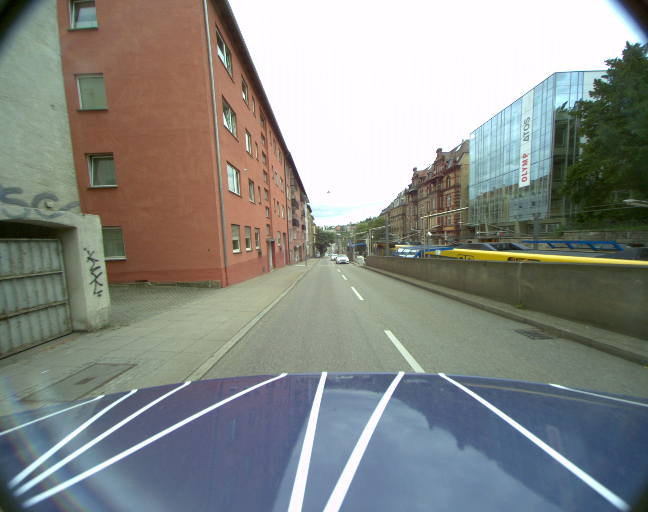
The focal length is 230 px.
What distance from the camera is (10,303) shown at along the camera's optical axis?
130 inches

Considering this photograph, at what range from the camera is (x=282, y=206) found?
952 inches

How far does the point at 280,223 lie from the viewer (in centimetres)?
2242

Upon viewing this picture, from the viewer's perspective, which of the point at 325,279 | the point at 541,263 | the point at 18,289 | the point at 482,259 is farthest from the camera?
the point at 325,279

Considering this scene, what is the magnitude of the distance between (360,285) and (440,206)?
1648 inches

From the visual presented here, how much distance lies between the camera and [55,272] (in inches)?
152

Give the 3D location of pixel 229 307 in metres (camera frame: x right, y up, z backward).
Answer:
(-2.93, -1.49, -6.95)

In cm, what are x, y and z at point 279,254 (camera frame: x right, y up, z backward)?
(-431, 38, -2129)

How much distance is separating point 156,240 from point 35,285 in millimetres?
6212

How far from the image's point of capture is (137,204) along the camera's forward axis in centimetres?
909

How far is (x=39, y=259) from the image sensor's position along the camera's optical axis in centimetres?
367

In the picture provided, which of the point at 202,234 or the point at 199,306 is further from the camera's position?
the point at 202,234

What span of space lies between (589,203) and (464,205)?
20.1m

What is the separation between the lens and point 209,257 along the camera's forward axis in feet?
30.5

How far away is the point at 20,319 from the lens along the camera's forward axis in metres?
3.44

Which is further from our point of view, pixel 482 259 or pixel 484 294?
pixel 482 259

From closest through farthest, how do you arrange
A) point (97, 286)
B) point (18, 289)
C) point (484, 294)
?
1. point (18, 289)
2. point (97, 286)
3. point (484, 294)

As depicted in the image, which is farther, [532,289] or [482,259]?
[482,259]

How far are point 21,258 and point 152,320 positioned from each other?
8.34 ft

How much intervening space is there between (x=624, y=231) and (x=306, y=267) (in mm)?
27863

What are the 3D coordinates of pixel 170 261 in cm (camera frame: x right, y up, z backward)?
(-634, -13, -929)

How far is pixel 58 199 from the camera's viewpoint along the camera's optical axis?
3726 millimetres

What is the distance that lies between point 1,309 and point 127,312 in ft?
10.6
